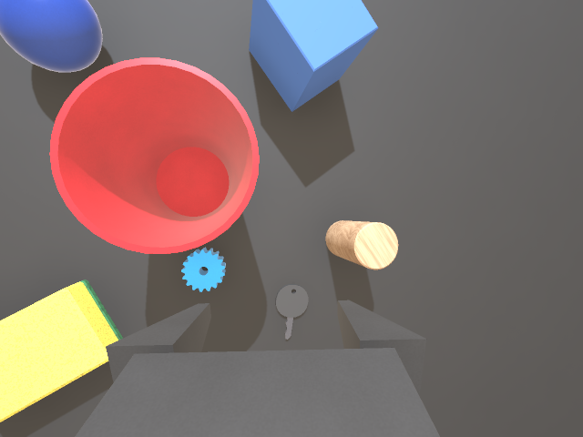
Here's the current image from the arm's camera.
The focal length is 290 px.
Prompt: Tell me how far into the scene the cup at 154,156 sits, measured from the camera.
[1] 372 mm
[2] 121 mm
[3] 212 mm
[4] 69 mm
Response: [3] 212 mm

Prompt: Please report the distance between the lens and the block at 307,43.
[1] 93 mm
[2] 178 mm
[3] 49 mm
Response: [2] 178 mm

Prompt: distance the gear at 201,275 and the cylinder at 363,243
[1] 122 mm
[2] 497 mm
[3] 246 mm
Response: [1] 122 mm

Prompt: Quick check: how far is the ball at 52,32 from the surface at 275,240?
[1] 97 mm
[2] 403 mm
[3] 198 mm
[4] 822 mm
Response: [3] 198 mm

